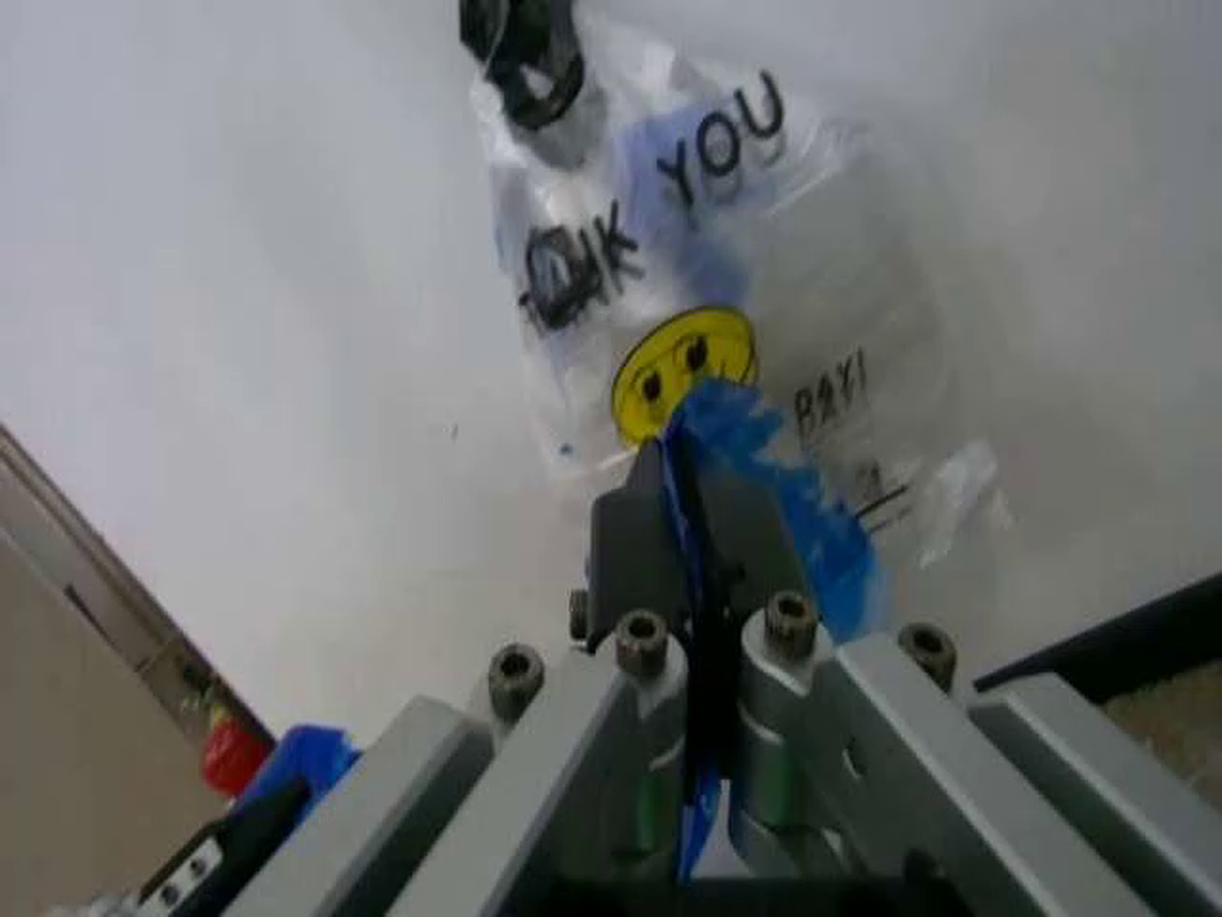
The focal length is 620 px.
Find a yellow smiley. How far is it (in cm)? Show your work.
Location: (707, 342)
Edge pixels: (611, 404), (748, 329)
Size in the image = √((748 - 611)² + (404 - 329)²) = 156 px
True size ≈ 10.3 cm
Depth = focal length · true size / size in the image = 620 · 10.3 / 156 = 40.9 cm
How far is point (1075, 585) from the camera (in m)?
0.453
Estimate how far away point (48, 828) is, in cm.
154.8
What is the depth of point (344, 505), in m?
0.648
